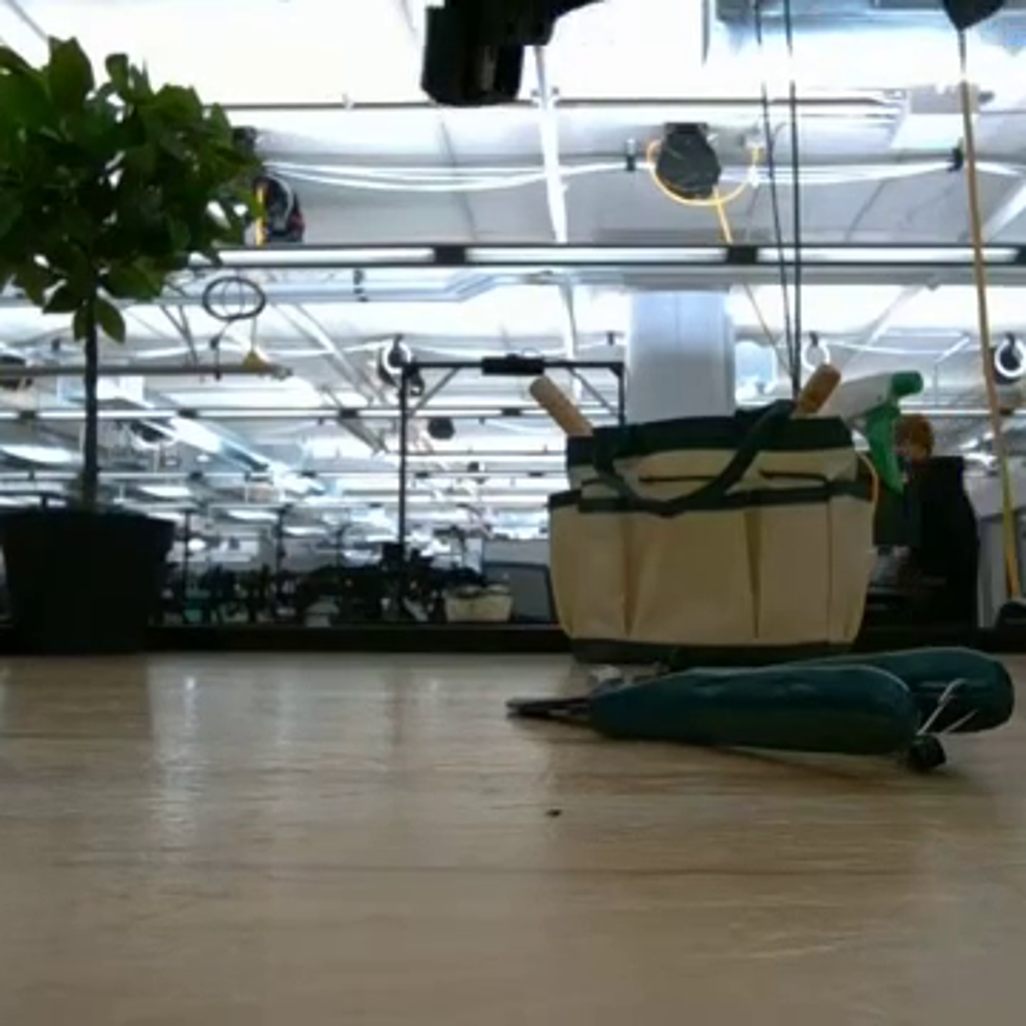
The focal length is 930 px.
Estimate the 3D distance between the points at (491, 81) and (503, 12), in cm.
4.1
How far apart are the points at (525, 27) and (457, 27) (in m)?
0.030
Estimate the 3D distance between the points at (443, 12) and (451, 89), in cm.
2.6
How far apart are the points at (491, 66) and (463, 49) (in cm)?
2.9
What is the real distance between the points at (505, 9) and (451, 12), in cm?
2.1
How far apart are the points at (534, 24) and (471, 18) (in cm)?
3.3
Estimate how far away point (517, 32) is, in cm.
35.7
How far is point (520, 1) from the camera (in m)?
0.338
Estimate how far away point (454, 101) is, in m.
0.361
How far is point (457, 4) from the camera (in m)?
0.342
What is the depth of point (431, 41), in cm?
35.2
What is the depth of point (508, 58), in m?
0.400
